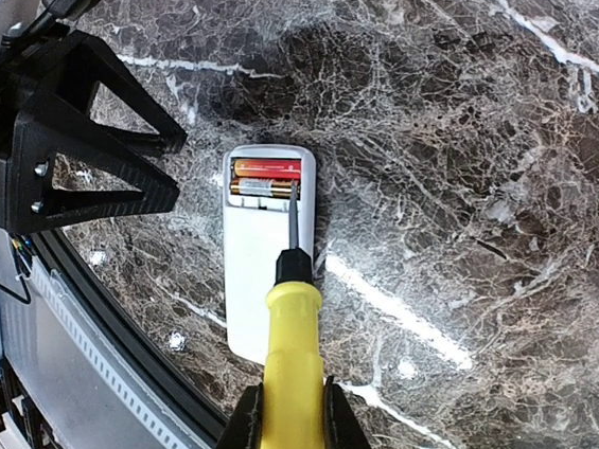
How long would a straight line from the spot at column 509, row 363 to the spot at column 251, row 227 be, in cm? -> approx. 16.2 cm
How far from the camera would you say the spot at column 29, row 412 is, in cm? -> approx. 52.8 cm
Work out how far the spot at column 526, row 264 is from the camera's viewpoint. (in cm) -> approx. 15.4 cm
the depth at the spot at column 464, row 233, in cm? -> approx. 16.6 cm
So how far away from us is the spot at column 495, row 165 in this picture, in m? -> approx. 0.154 m
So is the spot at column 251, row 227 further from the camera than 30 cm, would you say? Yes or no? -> no
